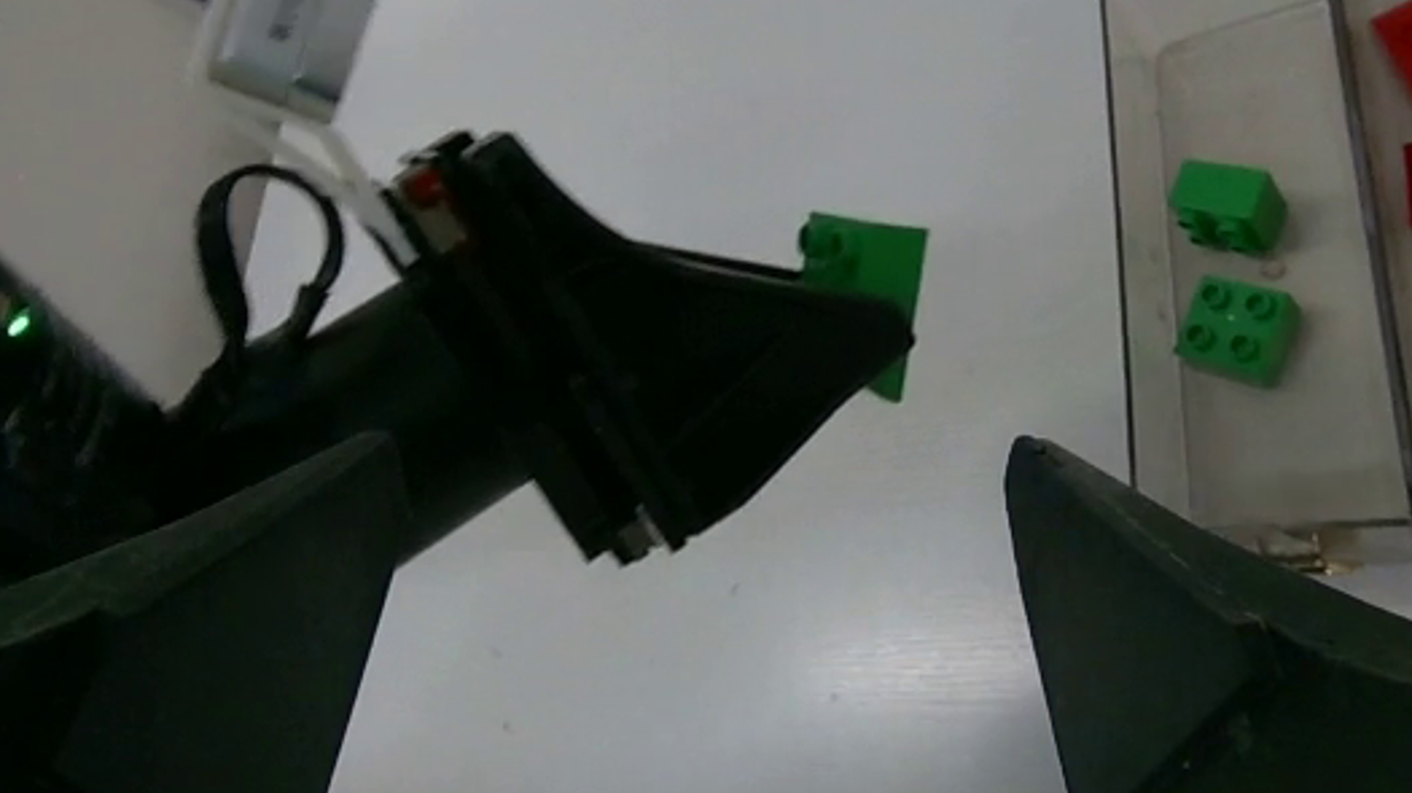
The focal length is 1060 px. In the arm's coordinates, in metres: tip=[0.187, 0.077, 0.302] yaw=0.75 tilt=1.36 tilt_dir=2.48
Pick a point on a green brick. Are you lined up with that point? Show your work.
Green brick: pixel (1230, 208)
Where the gripper would land, going straight down: (1252, 671)
Gap right in the picture: about 0.031 m (measured parallel to the ground, though from here the point appears left of the landing spot)
Gap up in the picture: about 0.154 m
Picture right, in the arm's axes = (cos(yaw), sin(yaw)) = (cos(0.75), sin(0.75)) = (0.732, 0.682)
Picture up, in the arm's axes = (-sin(yaw), cos(yaw)) = (-0.682, 0.732)
Move = gap right * picture right + gap up * picture up = 0.031 * (0.732, 0.682) + 0.154 * (-0.682, 0.732) = (-0.082, 0.134) m
Target = tip + move = (0.187, 0.077) + (-0.082, 0.134) = (0.105, 0.211) m
Length of the move = sqrt((-0.082)^2 + 0.134^2) = 0.157 m
Lined up (within 0.02 m)? 0.157 >= 0.02, so no
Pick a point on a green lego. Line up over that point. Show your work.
Green lego: pixel (1241, 329)
Where the gripper would land, going straight down: (1252, 671)
Gap right in the picture: about 0.024 m
Gap up in the picture: about 0.113 m
Picture right, in the arm's axes = (cos(yaw), sin(yaw)) = (cos(0.75), sin(0.75)) = (0.732, 0.682)
Picture up, in the arm's axes = (-sin(yaw), cos(yaw)) = (-0.682, 0.732)
Move = gap right * picture right + gap up * picture up = 0.024 * (0.732, 0.682) + 0.113 * (-0.682, 0.732) = (-0.059, 0.099) m
Target = tip + move = (0.187, 0.077) + (-0.059, 0.099) = (0.128, 0.176) m
Length of the move = sqrt((-0.059)^2 + 0.099^2) = 0.115 m
Lined up before the move (within 0.02 m)? 0.115 >= 0.02, so no
